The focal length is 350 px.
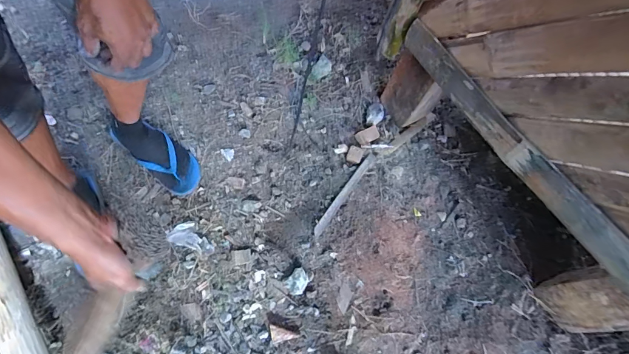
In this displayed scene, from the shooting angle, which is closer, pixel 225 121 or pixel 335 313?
pixel 335 313

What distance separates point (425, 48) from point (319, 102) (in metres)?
0.366

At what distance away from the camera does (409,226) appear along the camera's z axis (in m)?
0.916

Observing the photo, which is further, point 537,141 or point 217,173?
point 217,173

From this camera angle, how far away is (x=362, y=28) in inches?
45.44

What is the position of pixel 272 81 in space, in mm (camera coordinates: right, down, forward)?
(-127, -283, 1022)

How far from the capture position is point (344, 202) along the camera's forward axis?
91.0cm

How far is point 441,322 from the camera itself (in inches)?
33.19

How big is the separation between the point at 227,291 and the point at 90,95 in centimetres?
65.0

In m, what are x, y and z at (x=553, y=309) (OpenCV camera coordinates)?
(0.569, 0.319, 0.875)

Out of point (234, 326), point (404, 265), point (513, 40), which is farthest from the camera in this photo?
point (404, 265)

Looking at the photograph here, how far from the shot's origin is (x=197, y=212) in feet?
2.735

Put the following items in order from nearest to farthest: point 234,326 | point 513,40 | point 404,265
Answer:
point 513,40, point 234,326, point 404,265

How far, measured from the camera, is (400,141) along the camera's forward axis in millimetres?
997

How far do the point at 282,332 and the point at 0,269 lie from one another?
59.1cm

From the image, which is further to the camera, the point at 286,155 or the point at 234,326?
the point at 286,155

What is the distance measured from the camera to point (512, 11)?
57.7 centimetres

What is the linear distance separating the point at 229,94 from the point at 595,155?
0.817 meters

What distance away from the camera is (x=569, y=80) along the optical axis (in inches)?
21.56

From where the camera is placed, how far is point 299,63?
104.8 centimetres

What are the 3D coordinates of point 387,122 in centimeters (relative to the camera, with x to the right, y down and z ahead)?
(20.8, -15.6, 102.9)

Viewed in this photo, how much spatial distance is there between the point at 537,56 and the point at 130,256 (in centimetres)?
66.7

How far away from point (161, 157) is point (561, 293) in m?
0.995
